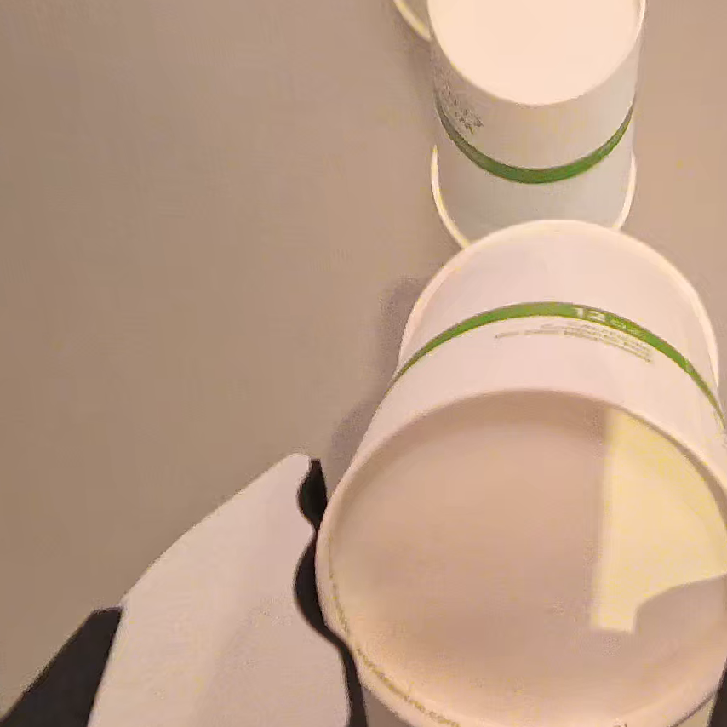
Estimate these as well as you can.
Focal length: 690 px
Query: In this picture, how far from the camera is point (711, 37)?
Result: 12.3 in from the camera.
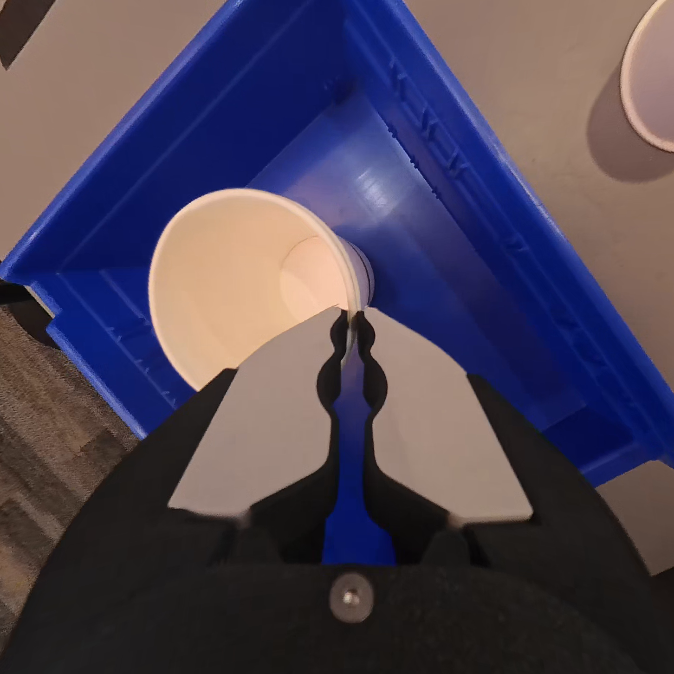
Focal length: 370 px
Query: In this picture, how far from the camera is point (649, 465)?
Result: 9.8 in from the camera.
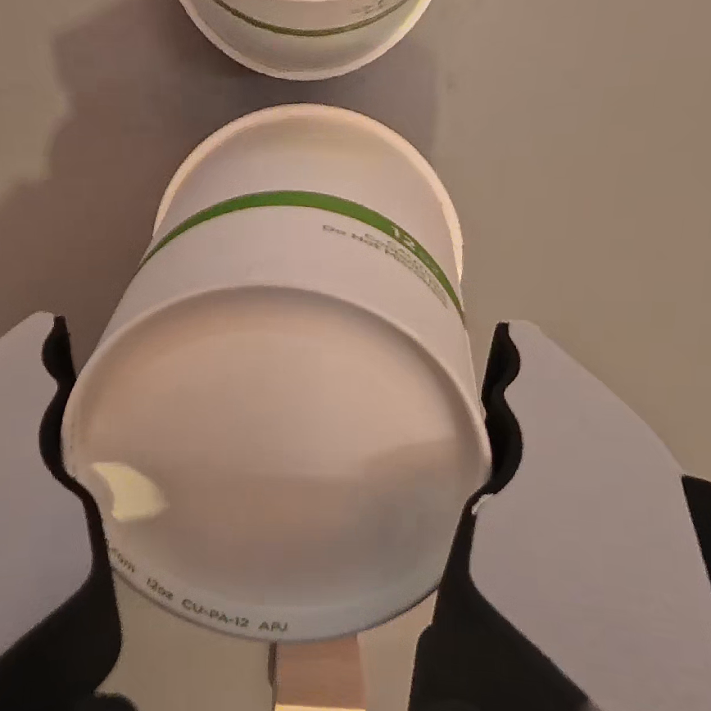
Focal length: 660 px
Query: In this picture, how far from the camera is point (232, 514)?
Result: 3.7 in from the camera.
